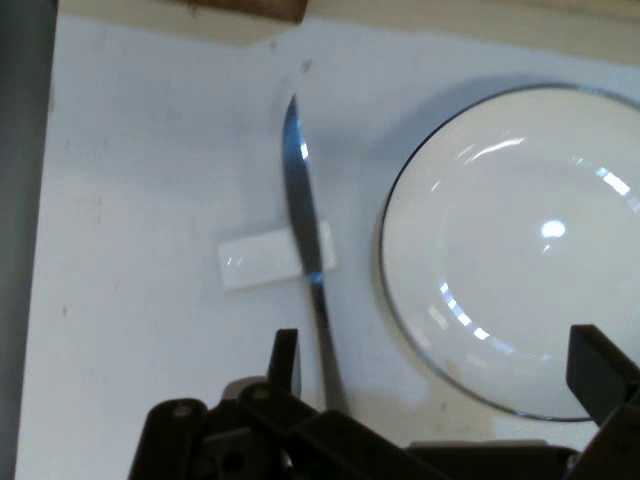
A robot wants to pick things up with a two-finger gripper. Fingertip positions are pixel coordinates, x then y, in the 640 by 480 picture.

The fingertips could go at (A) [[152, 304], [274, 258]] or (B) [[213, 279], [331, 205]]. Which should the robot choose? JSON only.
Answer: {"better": "B", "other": "finger_hits_object"}

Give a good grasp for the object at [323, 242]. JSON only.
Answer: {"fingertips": [[217, 275], [343, 232]]}

